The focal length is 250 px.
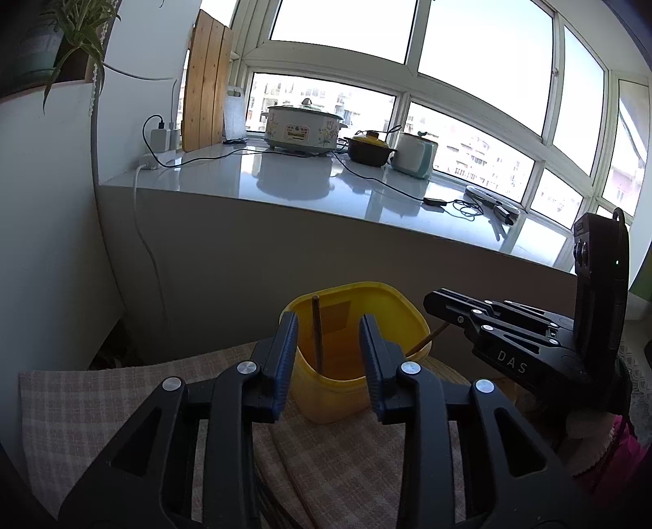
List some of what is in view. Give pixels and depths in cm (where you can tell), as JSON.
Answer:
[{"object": "leaning wooden slat board", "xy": [205, 81], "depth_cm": 53.5}, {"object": "yellow lid", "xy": [369, 139], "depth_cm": 78.1}, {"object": "floral white electric cooker", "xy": [303, 128], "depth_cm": 67.8}, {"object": "yellow plastic tub", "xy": [354, 366], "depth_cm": 33.5}, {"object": "glossy grey windowsill", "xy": [309, 179], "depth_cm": 49.0}, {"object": "checked cloth", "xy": [102, 399]}]

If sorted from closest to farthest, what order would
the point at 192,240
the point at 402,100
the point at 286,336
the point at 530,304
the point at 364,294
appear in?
the point at 286,336
the point at 364,294
the point at 192,240
the point at 530,304
the point at 402,100

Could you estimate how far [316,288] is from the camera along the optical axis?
400 mm

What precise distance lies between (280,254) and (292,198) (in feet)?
0.282

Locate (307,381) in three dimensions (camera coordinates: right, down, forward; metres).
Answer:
(-0.016, 0.103, 0.189)

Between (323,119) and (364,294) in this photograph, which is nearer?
(364,294)

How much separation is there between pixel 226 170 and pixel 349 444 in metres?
0.504

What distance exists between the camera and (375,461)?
217 mm

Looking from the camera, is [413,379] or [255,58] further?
[255,58]

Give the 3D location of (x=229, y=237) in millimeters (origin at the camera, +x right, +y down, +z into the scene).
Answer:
(-146, -31, 357)

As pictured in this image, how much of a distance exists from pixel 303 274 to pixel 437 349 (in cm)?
32.8

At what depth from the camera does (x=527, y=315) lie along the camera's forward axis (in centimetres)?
13.6

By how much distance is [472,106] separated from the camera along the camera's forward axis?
2.705 feet

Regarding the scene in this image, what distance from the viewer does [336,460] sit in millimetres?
215

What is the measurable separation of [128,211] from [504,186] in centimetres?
148.1

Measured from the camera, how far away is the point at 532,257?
396 mm

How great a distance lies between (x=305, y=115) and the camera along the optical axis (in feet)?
2.160

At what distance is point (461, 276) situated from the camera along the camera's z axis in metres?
0.388
